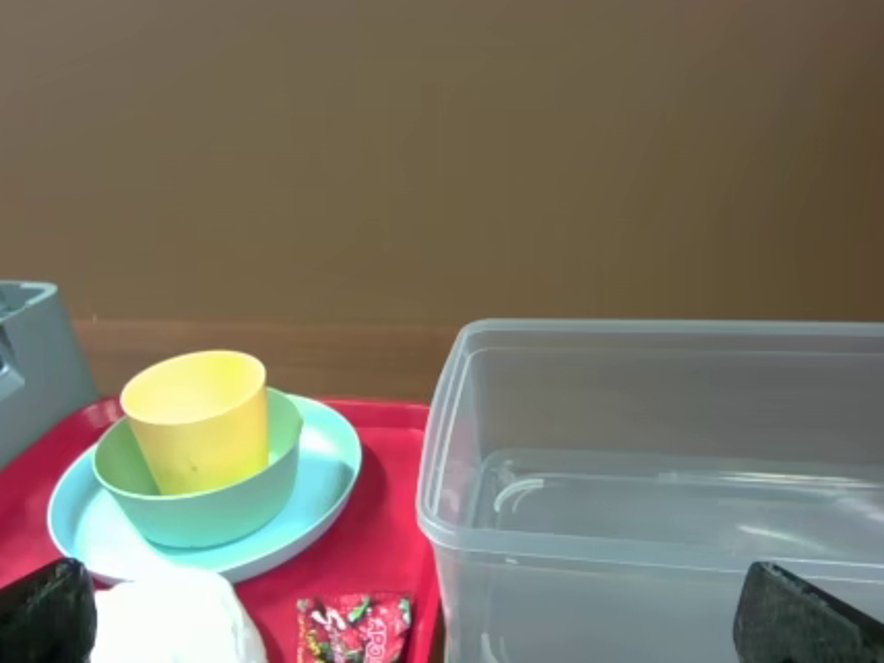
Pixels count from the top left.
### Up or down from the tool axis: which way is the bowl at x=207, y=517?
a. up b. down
b

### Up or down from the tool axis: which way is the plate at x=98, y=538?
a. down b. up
a

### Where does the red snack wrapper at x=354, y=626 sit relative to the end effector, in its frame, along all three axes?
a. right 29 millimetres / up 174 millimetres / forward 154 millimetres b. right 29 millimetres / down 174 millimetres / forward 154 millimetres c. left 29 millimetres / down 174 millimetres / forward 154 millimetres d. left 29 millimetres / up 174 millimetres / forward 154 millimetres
c

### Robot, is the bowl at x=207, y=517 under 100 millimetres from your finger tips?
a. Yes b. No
b

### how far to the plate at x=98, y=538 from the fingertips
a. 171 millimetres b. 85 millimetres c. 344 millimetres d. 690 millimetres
c

